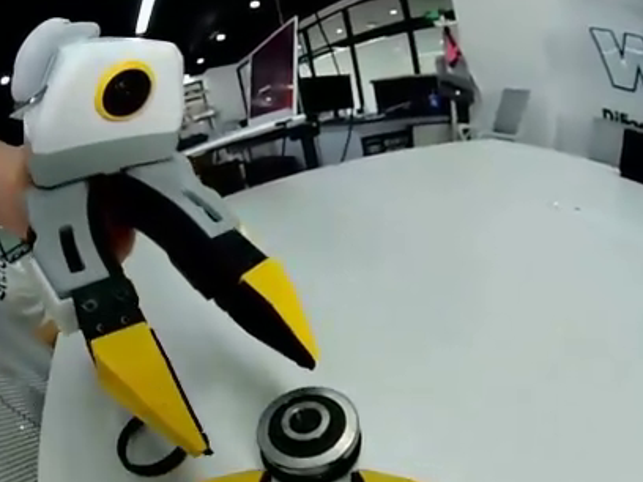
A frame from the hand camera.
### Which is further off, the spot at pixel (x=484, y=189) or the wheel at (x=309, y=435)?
The spot at pixel (x=484, y=189).

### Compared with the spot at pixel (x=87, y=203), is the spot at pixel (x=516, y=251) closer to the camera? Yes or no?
No.

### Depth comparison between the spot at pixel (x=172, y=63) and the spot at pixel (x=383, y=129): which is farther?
The spot at pixel (x=383, y=129).

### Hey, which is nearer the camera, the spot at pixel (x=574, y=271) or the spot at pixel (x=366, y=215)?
The spot at pixel (x=574, y=271).

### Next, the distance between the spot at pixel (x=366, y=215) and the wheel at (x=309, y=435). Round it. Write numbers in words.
Thirty centimetres.

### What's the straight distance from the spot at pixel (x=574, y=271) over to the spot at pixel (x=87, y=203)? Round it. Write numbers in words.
Thirty-three centimetres.

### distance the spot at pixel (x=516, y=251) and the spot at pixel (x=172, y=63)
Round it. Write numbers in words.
Twenty-nine centimetres.

